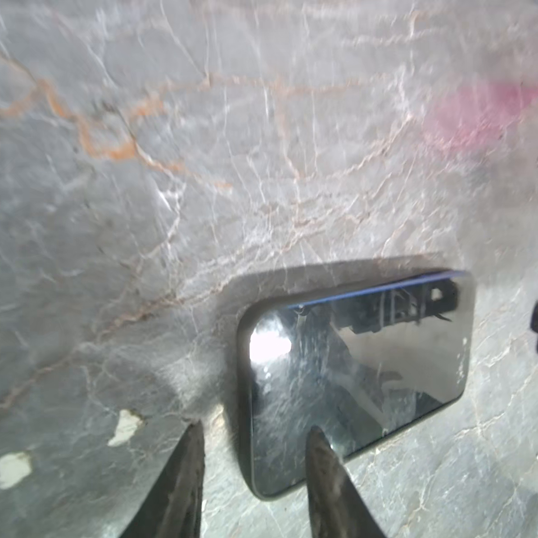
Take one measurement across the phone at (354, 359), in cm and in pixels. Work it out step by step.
Physical size ≈ 7.4 cm
Edges: (342, 286), (370, 446)
Size in pixels = √((370 - 342)² + (446 - 286)²) = 162 px
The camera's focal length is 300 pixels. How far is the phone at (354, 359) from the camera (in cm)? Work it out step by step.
Depth = focal length × physical size / size in pixels = 300 × 7.4 / 162 = 13.7 cm
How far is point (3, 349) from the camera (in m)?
0.084
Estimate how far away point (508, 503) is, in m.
0.229
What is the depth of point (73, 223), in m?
0.092
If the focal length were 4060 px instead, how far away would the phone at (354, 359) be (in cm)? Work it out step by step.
Depth = focal length × physical size / size in pixels = 4060 × 7.4 / 162 = 185.5 cm
